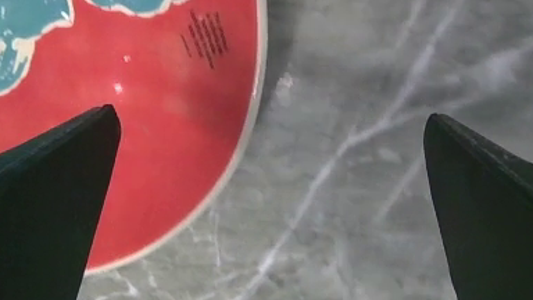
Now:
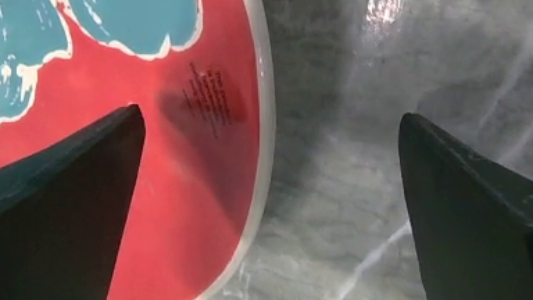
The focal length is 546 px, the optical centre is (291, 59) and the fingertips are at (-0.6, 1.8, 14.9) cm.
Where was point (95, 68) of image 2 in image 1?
[95, 32]
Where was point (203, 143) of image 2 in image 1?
[199, 79]
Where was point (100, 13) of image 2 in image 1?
out of view
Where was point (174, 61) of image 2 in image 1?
[174, 13]
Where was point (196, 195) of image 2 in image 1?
[191, 125]
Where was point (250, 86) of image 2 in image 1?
[248, 21]
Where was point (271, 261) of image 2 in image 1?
[238, 197]
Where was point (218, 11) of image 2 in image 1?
out of view
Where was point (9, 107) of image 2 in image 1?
out of view
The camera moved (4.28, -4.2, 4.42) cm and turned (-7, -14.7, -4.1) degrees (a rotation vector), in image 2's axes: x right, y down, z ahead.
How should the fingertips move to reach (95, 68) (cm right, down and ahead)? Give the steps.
Match in image 1: (95, 32)
Lens distortion: small
Corrected for the turn = (95, 32) rotated by (7, 14.7, 4.1) degrees = (246, -41)
Parallax in x = 246 - 95 = 151 px
Pixels from centre = 246 - 291 = -45 px
Depth = (focal length * move right - pixels from centre * move ahead) / parallax = (546 * 4.28 - (-45) * 4.42) / 151 = (2336.88 - (-198.9)) / 151 = 2535.78 / 151 = 16.8 cm
Right of the camera = (x - centre x) * depth / focal length = (95 - 291) * 16.8 / 546 = -6.0 cm
Down from the camera = (y - centre y) * depth / focal length = (68 - 59) * 16.8 / 546 = 0.3 cm
Offset = (right, down, depth) - fingertips = (-6.0, 0.3, 16.8) - (-0.6, 1.8, 14.9) = (-5.4, -1.5, 1.9) cm
If I closed now, would that point be between the fingertips? no
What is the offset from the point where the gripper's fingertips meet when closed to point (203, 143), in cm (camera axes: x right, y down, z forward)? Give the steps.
Match in image 1: (199, 79)
Lens distortion: small
Corrected for the turn = (199, 79) rotated by (7, 14.7, 4.1) degrees = (341, 10)
Parallax in x = 341 - 203 = 138 px
Pixels from centre = 341 - 291 = 50 px
Depth = (focal length * move right - pixels from centre * move ahead) / parallax = (546 * 4.28 - 50 * 4.42) / 138 = (2336.88 - 221) / 138 = 2115.88 / 138 = 15.3 cm
Right of the camera = (x - centre x) * depth / focal length = (203 - 291) * 15.3 / 546 = -2.5 cm
Down from the camera = (y - centre y) * depth / focal length = (143 - 59) * 15.3 / 546 = 2.4 cm
Offset = (right, down, depth) - fingertips = (-2.5, 2.4, 15.3) - (-0.6, 1.8, 14.9) = (-1.9, 0.6, 0.4) cm
If I closed now, would that point be between the fingertips? yes
